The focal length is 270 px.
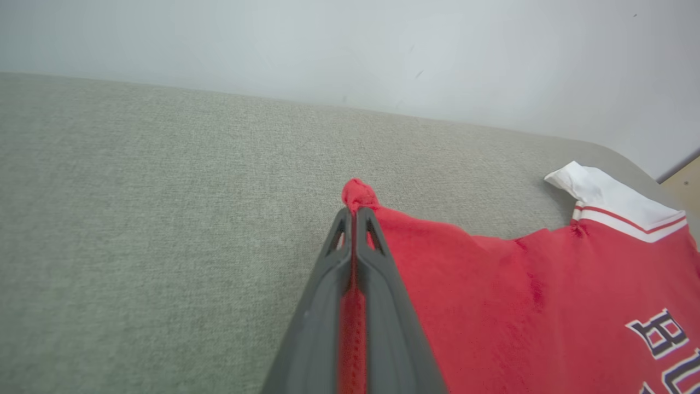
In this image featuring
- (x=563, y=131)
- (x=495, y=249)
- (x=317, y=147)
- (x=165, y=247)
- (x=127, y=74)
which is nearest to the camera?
(x=165, y=247)

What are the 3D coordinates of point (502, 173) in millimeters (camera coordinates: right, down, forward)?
(161, -18, 274)

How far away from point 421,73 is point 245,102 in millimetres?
317

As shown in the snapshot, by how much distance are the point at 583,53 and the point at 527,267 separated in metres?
0.544

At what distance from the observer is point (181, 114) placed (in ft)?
0.677

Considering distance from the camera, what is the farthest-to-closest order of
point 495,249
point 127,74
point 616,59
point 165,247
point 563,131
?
point 563,131 → point 616,59 → point 127,74 → point 495,249 → point 165,247

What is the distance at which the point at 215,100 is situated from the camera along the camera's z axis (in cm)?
23.5

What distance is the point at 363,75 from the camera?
425 mm

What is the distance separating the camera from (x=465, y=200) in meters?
0.220

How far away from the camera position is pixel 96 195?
0.455ft

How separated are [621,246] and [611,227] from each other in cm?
1.7

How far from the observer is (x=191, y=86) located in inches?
14.84

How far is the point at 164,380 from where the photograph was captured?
0.097 m

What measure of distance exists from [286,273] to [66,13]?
0.411m

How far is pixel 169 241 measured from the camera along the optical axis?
0.132 metres

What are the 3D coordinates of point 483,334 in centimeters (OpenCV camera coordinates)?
(6.8, 7.2, 13.0)

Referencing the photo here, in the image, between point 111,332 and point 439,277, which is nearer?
point 111,332

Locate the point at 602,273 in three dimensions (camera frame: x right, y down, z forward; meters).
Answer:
(0.186, 0.060, 0.185)

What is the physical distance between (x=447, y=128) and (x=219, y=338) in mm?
320

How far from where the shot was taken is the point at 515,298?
0.150 metres

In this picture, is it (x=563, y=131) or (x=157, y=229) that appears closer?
(x=157, y=229)

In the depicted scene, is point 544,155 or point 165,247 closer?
point 165,247

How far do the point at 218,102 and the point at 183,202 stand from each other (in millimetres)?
124
